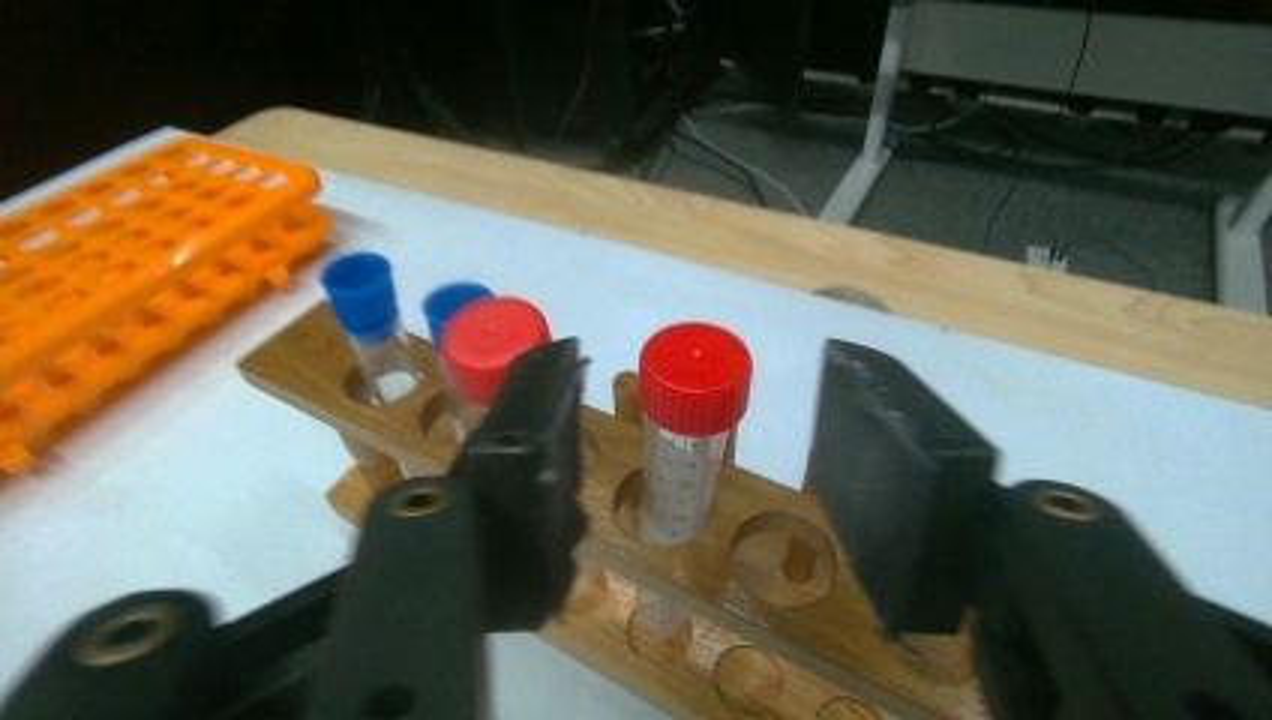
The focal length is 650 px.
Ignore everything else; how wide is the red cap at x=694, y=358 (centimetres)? 1.9 centimetres
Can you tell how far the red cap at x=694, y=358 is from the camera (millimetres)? 118 millimetres
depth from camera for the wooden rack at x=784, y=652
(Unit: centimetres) 13.3 centimetres
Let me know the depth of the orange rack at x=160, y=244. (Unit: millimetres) 316 millimetres
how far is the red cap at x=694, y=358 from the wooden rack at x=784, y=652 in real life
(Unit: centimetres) 6.5 centimetres
